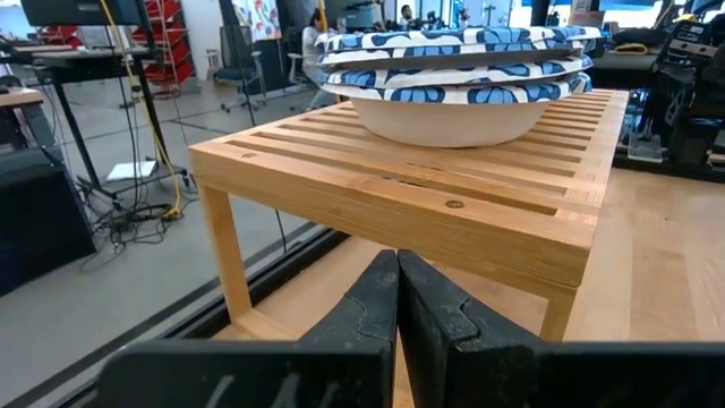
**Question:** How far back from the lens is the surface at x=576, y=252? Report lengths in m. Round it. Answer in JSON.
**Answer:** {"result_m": 0.14}

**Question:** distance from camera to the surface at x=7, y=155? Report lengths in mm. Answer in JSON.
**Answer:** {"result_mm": 1722}

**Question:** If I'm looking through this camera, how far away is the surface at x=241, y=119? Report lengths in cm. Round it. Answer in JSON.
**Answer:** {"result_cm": 389}

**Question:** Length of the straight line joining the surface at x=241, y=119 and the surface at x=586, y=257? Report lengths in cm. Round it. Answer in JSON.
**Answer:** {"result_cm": 412}

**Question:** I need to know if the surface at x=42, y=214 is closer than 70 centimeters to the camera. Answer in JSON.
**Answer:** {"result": false}

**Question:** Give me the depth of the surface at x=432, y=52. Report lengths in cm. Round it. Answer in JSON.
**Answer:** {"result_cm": 18}

